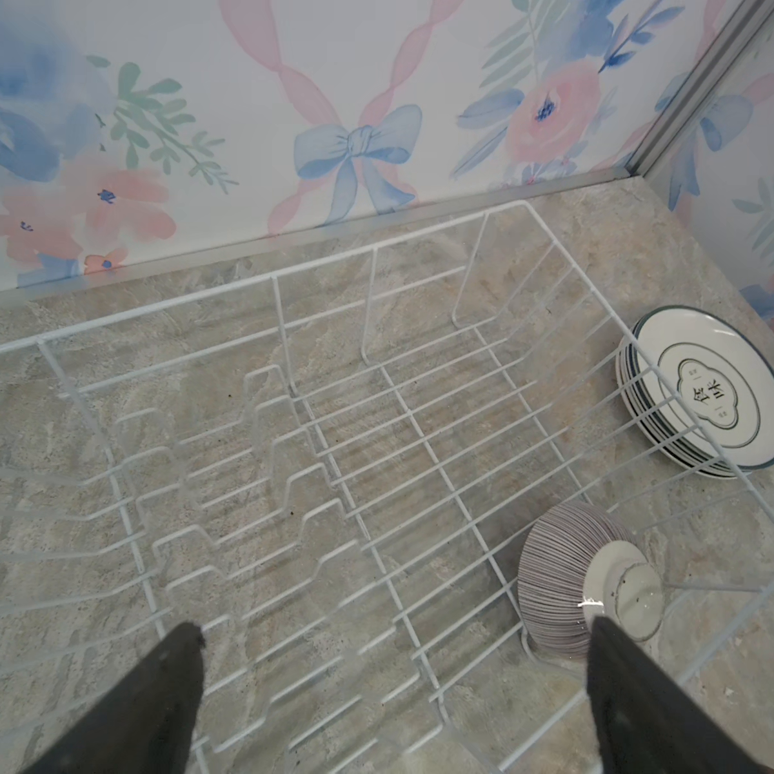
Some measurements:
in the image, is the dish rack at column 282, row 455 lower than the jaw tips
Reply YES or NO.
NO.
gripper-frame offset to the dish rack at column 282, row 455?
Move 84 mm to the left, 117 mm down and 246 mm forward.
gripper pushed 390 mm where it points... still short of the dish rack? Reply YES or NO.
NO
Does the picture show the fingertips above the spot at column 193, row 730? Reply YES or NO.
YES.
